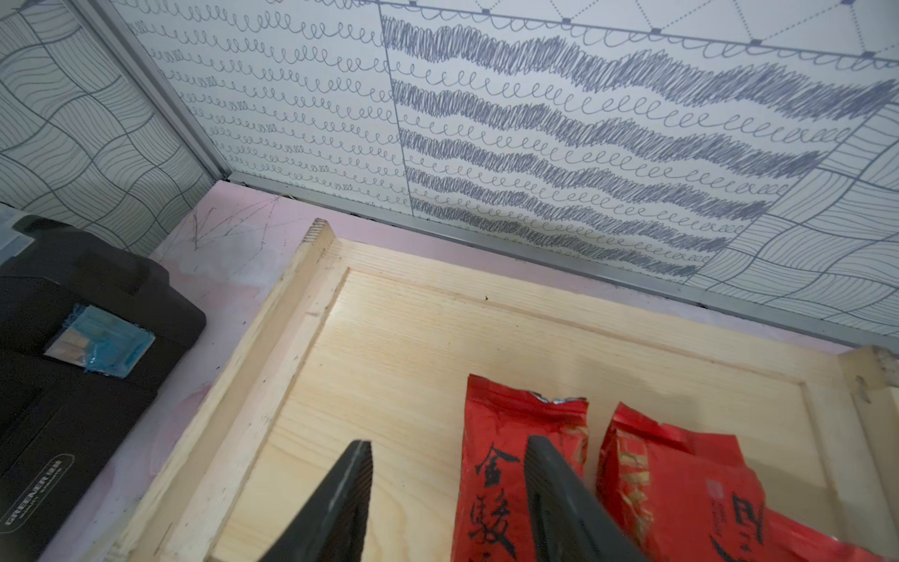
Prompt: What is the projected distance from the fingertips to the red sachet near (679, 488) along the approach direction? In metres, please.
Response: 0.010 metres

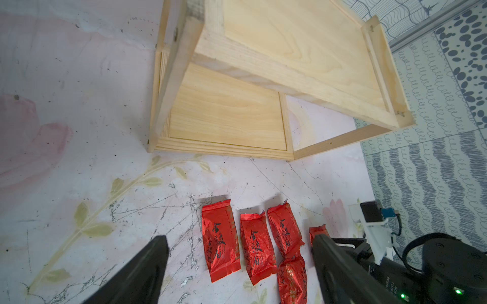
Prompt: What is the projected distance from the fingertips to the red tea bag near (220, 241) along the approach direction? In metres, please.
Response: 0.110 metres

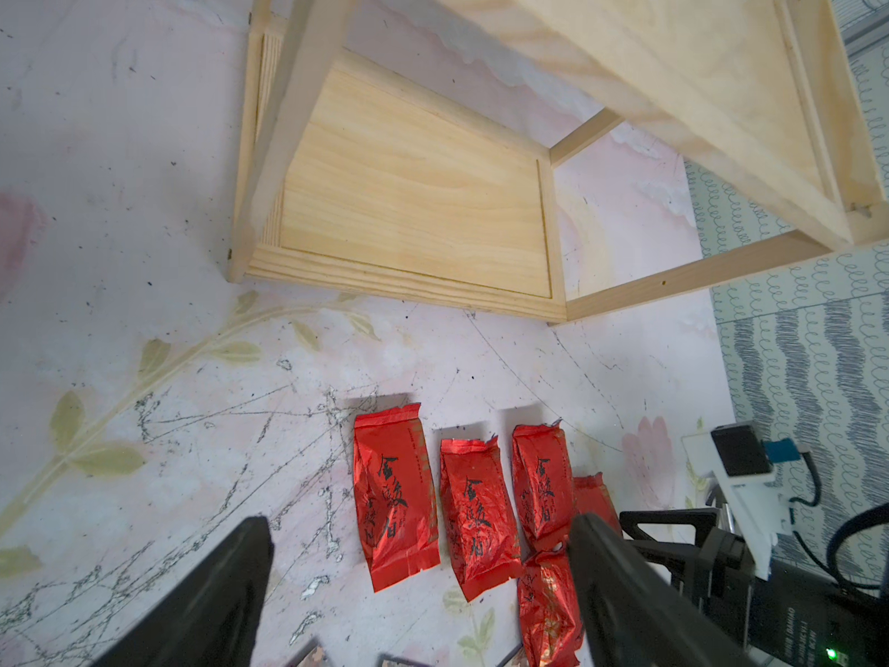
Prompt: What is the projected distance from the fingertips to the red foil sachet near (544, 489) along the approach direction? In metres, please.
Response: 0.158 metres

